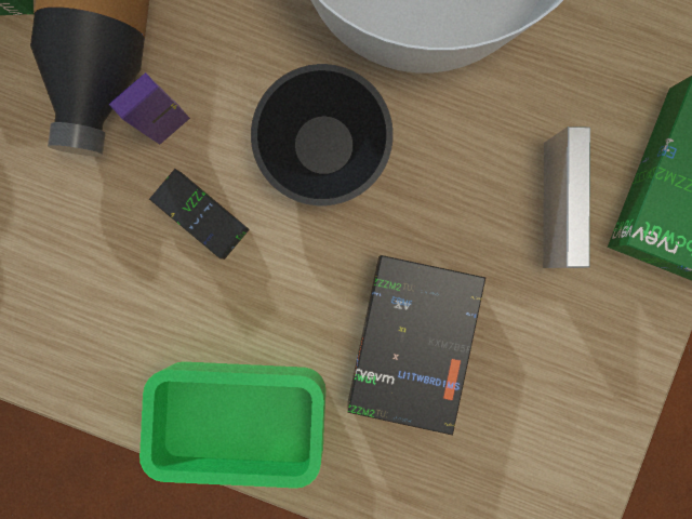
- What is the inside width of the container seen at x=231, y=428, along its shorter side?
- 5.0 centimeters.
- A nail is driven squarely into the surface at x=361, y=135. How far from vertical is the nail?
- 55 degrees.
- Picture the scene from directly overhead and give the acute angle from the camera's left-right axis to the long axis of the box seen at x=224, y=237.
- 40 degrees.
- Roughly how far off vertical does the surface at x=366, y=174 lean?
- 30 degrees.
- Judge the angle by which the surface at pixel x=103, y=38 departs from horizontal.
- 36 degrees.
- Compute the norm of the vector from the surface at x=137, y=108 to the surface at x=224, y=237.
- 8.9 centimeters.
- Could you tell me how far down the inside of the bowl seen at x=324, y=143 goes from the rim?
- 3.1 centimeters.
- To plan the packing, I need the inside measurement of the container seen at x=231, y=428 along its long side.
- 9.0 centimeters.
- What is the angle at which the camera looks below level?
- 89 degrees.
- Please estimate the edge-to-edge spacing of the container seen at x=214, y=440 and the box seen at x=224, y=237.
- 6.4 centimeters.
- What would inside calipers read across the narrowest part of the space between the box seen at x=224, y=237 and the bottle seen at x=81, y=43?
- 3.6 centimeters.
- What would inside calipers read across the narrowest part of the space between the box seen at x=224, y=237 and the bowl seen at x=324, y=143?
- 3.3 centimeters.
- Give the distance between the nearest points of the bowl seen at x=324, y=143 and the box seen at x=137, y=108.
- 4.4 centimeters.
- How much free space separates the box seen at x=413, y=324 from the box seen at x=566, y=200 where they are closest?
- 4.2 centimeters.
